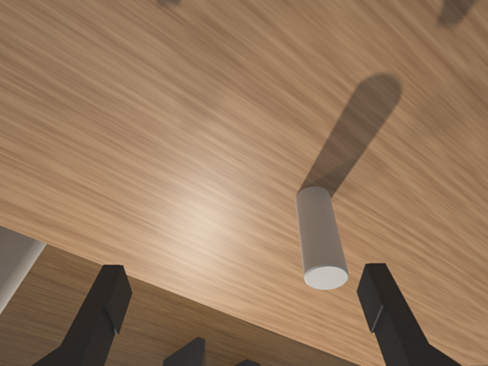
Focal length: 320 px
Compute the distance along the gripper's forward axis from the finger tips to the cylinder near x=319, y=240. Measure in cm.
Roughly 3.0 cm.
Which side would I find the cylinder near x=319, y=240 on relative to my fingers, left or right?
I'm going with right.
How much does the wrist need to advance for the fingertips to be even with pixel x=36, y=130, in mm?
Approximately 80 mm.
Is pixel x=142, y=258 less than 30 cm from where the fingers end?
yep
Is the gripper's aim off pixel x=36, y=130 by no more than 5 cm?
nope
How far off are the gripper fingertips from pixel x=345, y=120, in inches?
It's 3.9 in.
